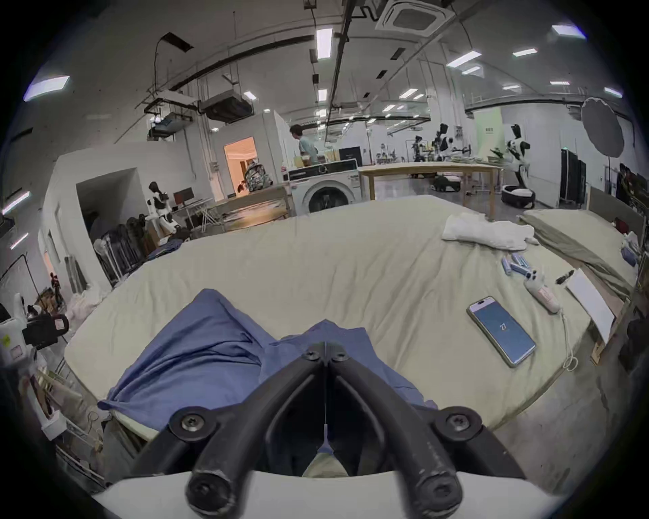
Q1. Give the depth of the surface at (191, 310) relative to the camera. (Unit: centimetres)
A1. About 44.4 cm.

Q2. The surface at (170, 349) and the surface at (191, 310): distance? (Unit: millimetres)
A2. About 136 mm, straight-line.

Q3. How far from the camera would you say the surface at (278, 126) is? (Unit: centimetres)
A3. Around 544.4 cm.

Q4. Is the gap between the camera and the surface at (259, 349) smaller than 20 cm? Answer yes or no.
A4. No.

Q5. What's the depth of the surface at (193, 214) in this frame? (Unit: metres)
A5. About 4.775 m.

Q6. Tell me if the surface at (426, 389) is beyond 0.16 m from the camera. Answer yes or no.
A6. Yes.

